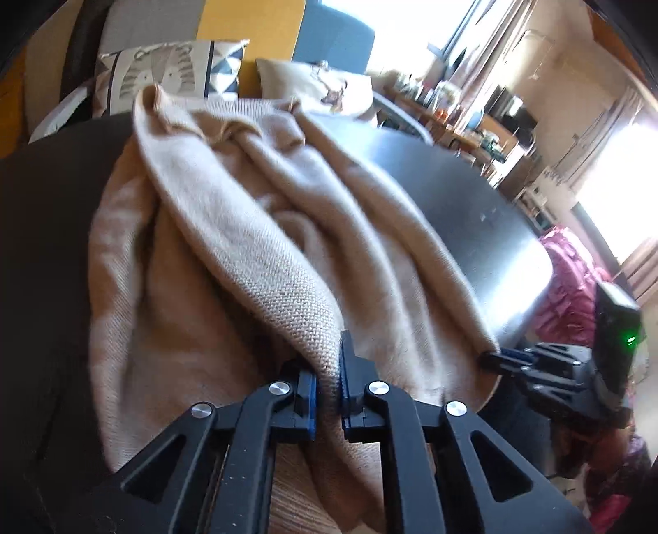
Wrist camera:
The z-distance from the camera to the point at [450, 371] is 17.1 cm.
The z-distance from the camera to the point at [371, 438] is 6.7 cm.
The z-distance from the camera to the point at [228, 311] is 12.8 cm.
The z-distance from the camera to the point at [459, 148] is 127.9 cm.
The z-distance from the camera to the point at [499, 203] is 60.3 cm.
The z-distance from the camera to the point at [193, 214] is 12.2 cm.
